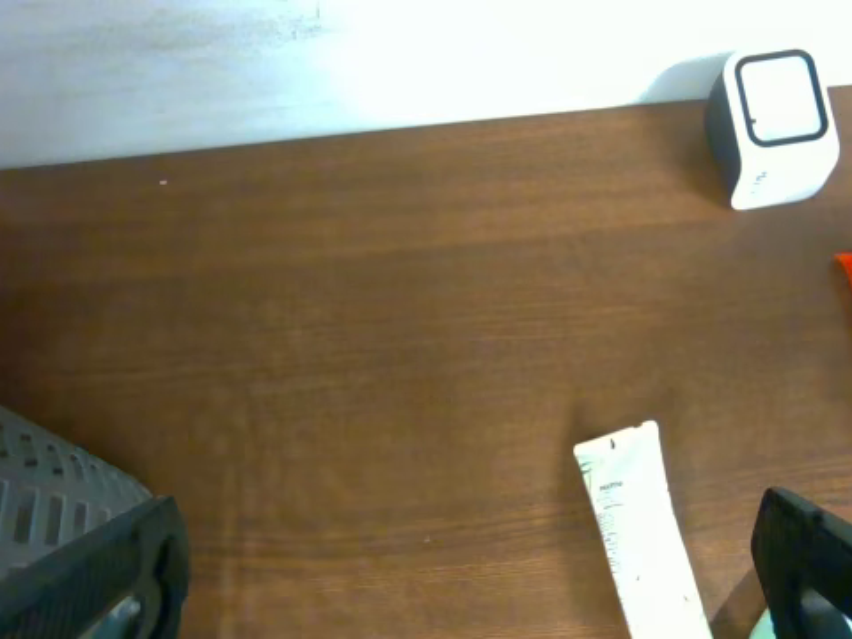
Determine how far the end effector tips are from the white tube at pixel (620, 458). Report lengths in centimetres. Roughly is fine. 37 cm
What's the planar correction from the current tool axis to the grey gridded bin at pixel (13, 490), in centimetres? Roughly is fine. 23 cm to the left / 13 cm down
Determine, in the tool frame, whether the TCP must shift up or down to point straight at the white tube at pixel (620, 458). down
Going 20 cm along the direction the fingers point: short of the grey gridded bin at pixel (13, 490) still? nope
